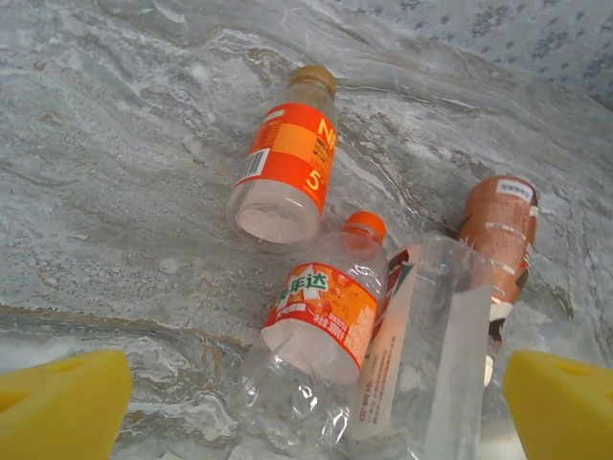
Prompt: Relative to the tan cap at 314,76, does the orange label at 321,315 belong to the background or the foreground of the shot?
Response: The foreground.

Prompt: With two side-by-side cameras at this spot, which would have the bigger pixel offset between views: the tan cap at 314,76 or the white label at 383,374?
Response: The white label.

